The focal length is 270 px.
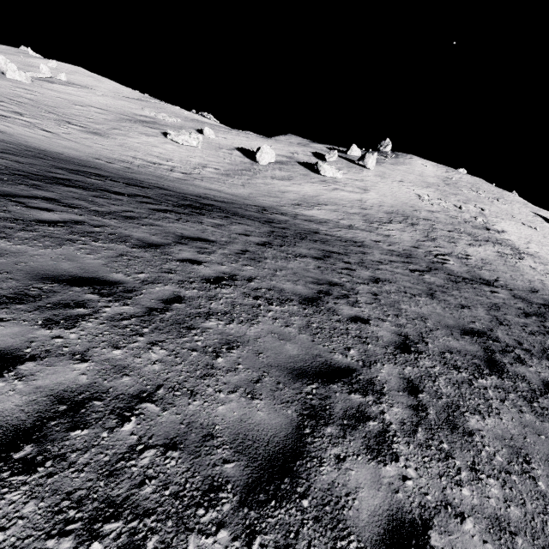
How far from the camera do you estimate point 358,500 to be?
2.47 metres

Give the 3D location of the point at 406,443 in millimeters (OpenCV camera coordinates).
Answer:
(1550, 1994, 3230)

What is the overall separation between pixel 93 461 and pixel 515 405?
615 cm

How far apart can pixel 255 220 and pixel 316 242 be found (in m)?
3.34

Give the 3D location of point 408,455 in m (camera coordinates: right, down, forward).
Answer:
(1.51, 2.04, 3.08)

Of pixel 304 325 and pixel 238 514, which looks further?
pixel 304 325

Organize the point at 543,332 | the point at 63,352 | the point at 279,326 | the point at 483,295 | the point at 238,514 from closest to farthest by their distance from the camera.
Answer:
the point at 238,514
the point at 63,352
the point at 279,326
the point at 543,332
the point at 483,295

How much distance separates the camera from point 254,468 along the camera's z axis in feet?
8.09

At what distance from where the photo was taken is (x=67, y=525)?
1793 mm

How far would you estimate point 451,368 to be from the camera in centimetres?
525

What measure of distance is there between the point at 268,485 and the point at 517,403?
16.1ft

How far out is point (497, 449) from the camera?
141 inches

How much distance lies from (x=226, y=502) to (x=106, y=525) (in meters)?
0.82

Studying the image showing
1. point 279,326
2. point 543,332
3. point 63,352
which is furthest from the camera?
point 543,332

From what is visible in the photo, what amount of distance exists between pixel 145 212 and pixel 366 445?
30.7 ft

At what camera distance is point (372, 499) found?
2516mm

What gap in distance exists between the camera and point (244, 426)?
9.29 feet

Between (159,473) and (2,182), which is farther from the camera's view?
(2,182)

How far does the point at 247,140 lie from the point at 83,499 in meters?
44.8

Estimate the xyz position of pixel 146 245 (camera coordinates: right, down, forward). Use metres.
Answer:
(-3.11, -0.70, 6.66)

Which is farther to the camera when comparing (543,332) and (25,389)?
(543,332)

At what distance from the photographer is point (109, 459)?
7.26 feet

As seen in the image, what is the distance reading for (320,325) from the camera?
5367 millimetres
